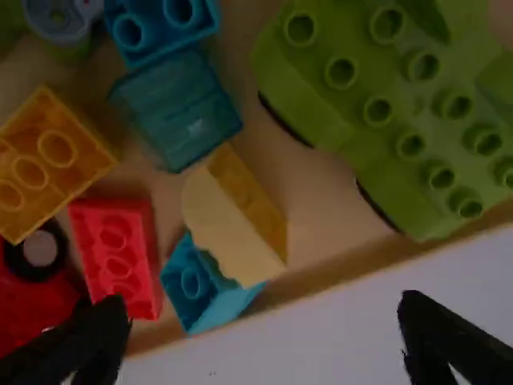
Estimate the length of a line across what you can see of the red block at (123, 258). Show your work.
True size ≈ 3.3 cm
Opposite edges: (83, 264), (157, 254)
Size in the image = √((157 − 83)² + (264 − 254)²) = 75 px
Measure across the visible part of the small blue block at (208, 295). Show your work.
True size ≈ 4.1 cm
Opposite edges: (164, 267), (238, 315)
Size in the image = √((238 − 164)² + (315 − 267)²) = 88 px
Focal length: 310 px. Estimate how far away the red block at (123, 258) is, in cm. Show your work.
Distance from the camera = focal length × true size / size in the image = 310 × 3.3 / 75 = 13.6 cm
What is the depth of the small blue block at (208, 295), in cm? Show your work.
Distance from the camera = focal length × true size / size in the image = 310 × 4.1 / 88 = 14.4 cm
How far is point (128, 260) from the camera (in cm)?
14.1
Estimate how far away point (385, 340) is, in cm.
17.3
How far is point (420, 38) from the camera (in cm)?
8.3
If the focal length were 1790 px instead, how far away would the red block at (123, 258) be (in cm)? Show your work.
Distance from the camera = focal length × true size / size in the image = 1790 × 3.3 / 75 = 78.8 cm
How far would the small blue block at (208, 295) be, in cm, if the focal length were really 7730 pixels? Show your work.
Distance from the camera = focal length × true size / size in the image = 7730 × 4.1 / 88 = 360.1 cm
